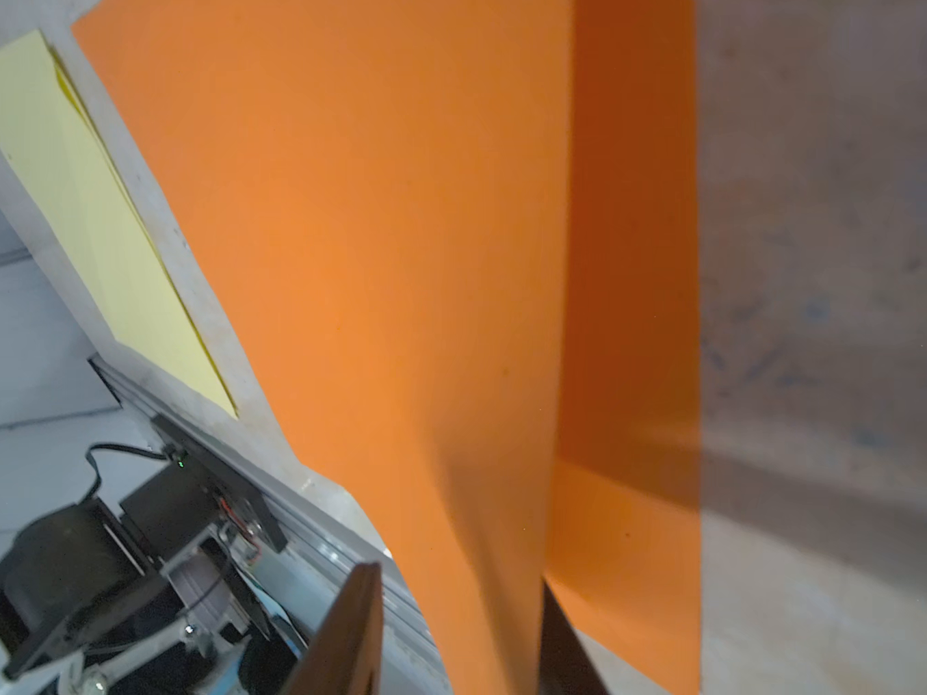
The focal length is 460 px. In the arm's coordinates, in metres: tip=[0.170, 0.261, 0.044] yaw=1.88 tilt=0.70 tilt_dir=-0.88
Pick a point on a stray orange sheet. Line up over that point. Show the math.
Stray orange sheet: at (340, 55)
Going straight down, the gripper lands at: (527, 459)
Offset right in the image ≈ -0.043 m
Offset up in the image ≈ 0.080 m
Image right, in the arm's axes = (cos(yaw), sin(yaw)) = (cos(1.88), sin(1.88)) = (-0.304, 0.953)
Image up, in the arm's axes = (-sin(yaw), cos(yaw)) = (-0.953, -0.304)
Move = offset right × image right + offset up × image up = -0.043 × (-0.304, 0.953) + 0.080 × (-0.953, -0.304) = (-0.063, -0.065) m
Goal = tip + move = (0.170, 0.261) + (-0.063, -0.065) = (0.107, 0.196) m
Distance to move = √((-0.063)² + (-0.065)²) = 0.091 m
Lined up to begin with (within 0.02 m)? 0.091 ≥ 0.02, so no
